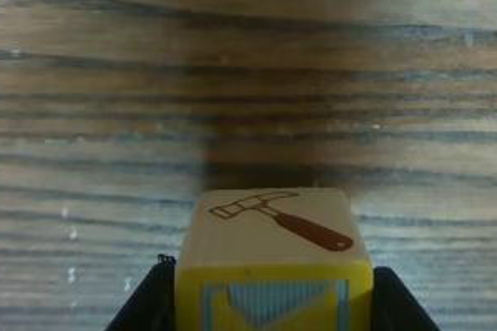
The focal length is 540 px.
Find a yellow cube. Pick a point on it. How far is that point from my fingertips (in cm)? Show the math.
Where the fingertips would meet: pixel (291, 295), depth: about 9.5 cm
Yellow cube: pixel (273, 268), depth: about 7.9 cm
Forward = object depth - fingertip depth = 7.9 - 9.5 = -1.6 cm
Right of the fingertips: about -0.3 cm
Down from the fingertips: about -1.0 cm
Distance = sqrt(forward^2 + right^2 + down^2) = sqrt((-1.6)^2 + (-0.3)^2 + (-1.0)^2) = 1.9 cm
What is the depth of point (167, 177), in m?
0.116
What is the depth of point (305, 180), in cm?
11.6
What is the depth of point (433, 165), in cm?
11.5
